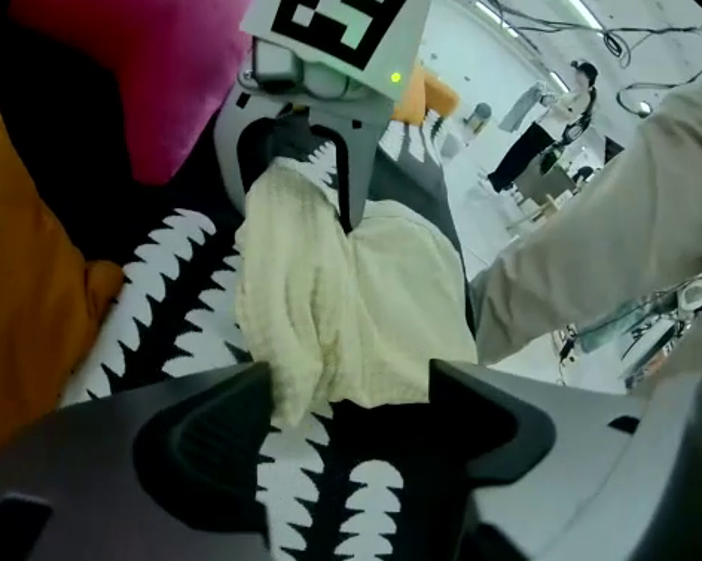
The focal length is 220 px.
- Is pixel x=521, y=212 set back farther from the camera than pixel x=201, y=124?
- yes
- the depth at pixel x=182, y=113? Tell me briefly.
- Roughly 153 mm from the viewpoint.
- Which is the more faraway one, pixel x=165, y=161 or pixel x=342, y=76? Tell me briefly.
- Probably pixel x=165, y=161.
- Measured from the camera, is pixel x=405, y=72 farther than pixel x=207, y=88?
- no
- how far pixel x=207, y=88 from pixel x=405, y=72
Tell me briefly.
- About 207 mm.
